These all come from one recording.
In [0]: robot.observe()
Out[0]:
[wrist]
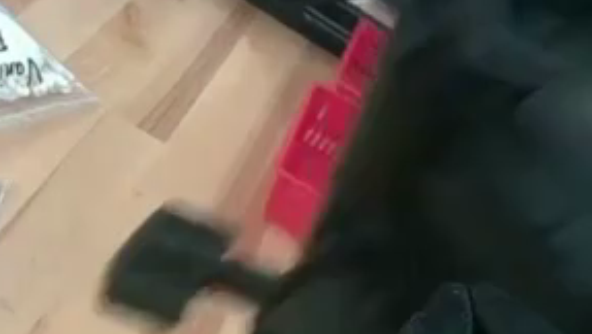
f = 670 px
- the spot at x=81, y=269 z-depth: 0.405 m
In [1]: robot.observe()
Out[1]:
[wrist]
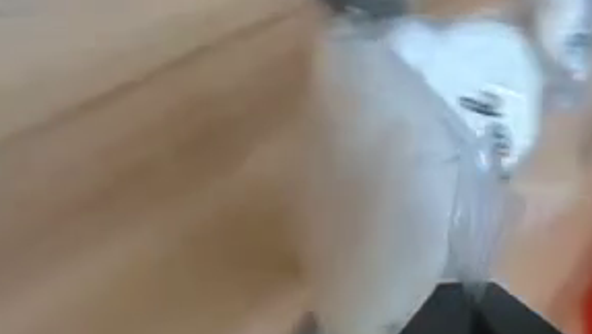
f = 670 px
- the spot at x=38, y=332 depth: 0.154 m
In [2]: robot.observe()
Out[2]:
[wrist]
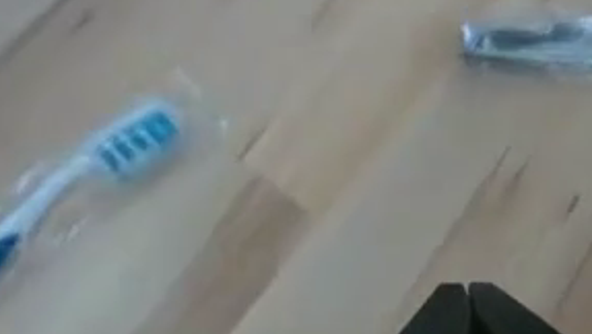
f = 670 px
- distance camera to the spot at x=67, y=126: 0.263 m
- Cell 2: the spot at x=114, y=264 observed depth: 0.249 m
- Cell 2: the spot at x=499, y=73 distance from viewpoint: 0.287 m
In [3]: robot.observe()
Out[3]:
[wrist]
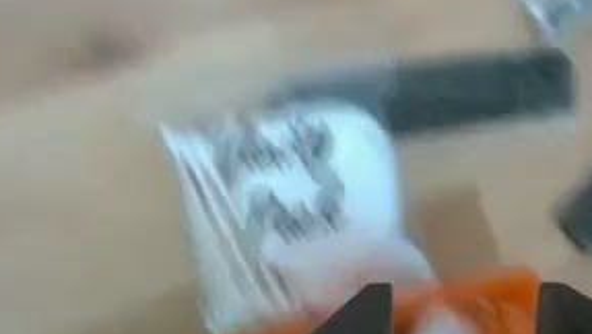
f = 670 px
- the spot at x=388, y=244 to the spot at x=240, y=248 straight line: 0.054 m
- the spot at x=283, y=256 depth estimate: 0.246 m
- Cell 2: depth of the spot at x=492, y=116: 0.280 m
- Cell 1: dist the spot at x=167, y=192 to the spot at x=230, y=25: 0.048 m
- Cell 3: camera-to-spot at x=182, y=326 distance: 0.268 m
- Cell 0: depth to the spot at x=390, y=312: 0.206 m
